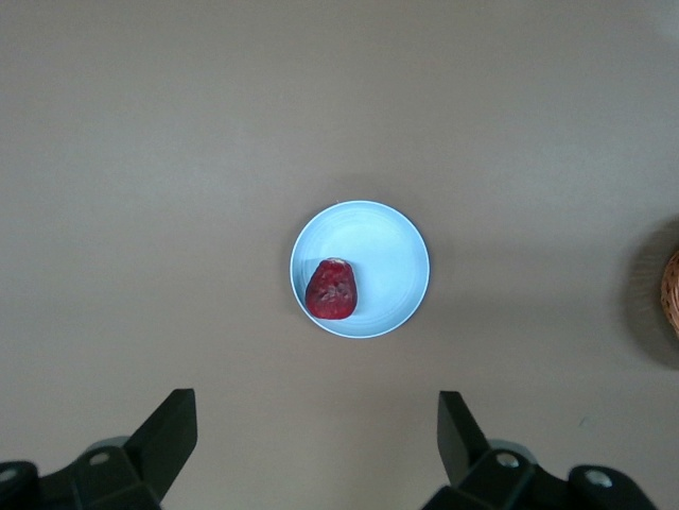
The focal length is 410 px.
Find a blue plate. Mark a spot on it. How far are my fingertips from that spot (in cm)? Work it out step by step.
Where the fingertips would meet: at (317, 415), depth ≈ 16.4 cm
Blue plate: at (368, 234), depth ≈ 59.8 cm
Ahead = object depth − fingertip depth = 59.8 − 16.4 = 43.4 cm
Right of the fingertips ≈ 4.8 cm
Down from the fingertips ≈ -9.9 cm
Straight-line distance = √(ahead² + right² + down²) = √(43.4² + 4.8² + (-9.9)²) = 44.8 cm
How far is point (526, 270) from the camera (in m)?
0.617
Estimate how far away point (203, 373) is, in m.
0.634
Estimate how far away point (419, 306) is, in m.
0.622
